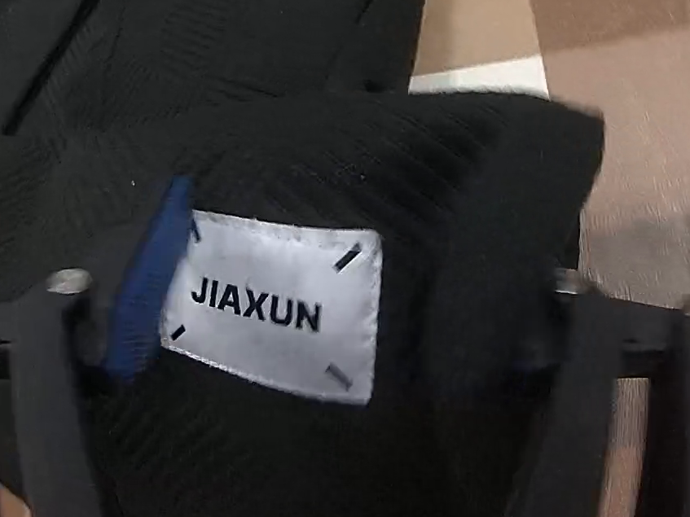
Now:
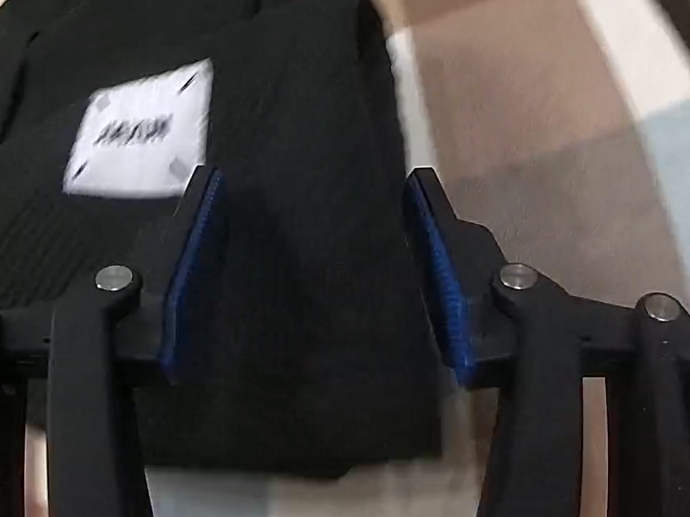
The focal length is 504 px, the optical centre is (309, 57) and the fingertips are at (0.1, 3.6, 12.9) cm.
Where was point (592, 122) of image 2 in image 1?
out of view
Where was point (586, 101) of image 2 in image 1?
out of view
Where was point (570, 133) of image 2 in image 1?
out of view
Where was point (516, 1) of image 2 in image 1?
[651, 47]
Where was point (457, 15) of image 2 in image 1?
[591, 51]
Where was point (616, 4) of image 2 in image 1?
out of view
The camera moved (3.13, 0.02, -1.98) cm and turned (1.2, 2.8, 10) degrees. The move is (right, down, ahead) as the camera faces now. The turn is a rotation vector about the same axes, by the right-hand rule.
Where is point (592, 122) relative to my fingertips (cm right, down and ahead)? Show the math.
Match in image 1: out of view, so can't triangulate
Estimated depth ≈ 12.2 cm
Right of the camera ≈ 7.8 cm
Down from the camera ≈ 1.8 cm
From the fingertips = (right, down, depth) - fingertips = (7.8, 1.8, 12.2) - (0.1, 3.6, 12.9) = (7.7, -1.8, -0.7) cm
Would closing now pinch that exact spot? no
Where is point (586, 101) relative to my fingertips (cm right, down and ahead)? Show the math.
Match in image 1: out of view, so can't triangulate
Estimated depth ≈ 12.7 cm
Right of the camera ≈ 7.9 cm
Down from the camera ≈ 1.2 cm
From the fingertips = (right, down, depth) - fingertips = (7.9, 1.2, 12.7) - (0.1, 3.6, 12.9) = (7.8, -2.4, -0.2) cm
Would closing now pinch that exact spot? no
